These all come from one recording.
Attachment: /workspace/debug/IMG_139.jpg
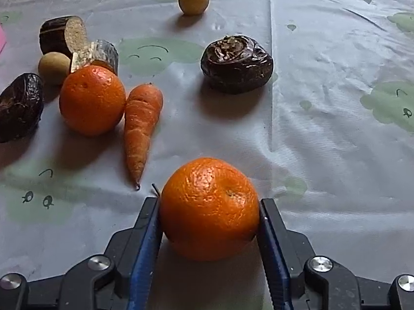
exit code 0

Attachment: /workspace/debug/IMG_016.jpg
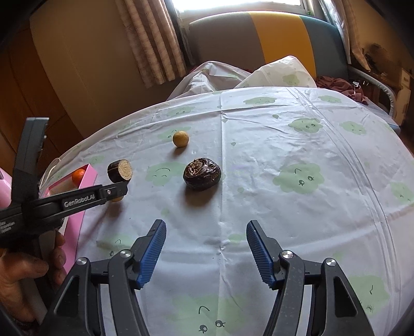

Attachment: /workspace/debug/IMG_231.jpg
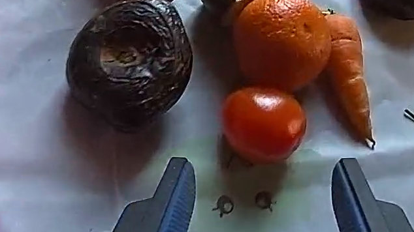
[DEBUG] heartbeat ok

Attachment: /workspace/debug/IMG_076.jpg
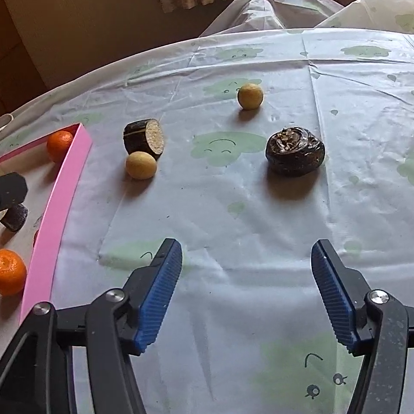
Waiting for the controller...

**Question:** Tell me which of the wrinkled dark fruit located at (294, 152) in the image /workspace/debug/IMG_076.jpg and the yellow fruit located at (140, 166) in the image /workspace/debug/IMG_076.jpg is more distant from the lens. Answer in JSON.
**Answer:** {"answer": "yellow fruit"}

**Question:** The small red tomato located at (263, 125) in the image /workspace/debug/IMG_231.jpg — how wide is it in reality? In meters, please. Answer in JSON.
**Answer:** {"answer_m": 0.030}

